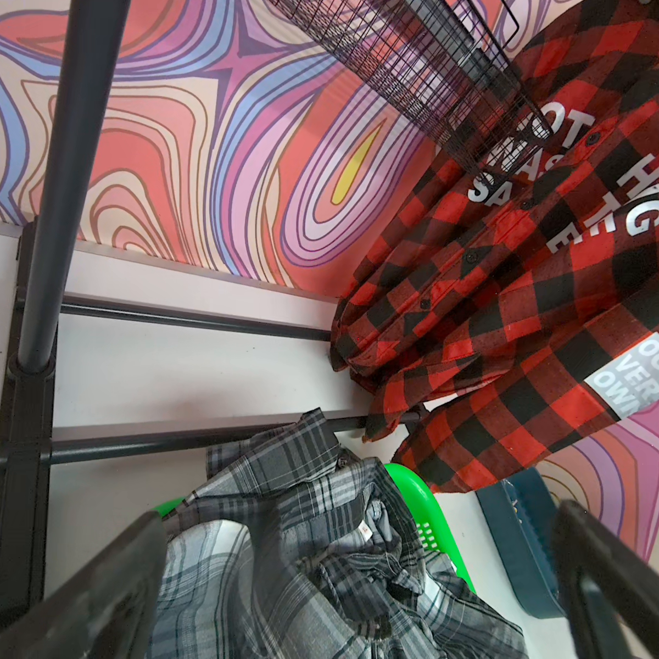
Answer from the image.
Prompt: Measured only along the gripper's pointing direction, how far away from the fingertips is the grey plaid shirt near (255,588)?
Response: 8.6 centimetres

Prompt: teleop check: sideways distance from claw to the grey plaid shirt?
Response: 6.0 centimetres left

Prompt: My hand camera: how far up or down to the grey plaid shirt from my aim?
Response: 17.6 centimetres down

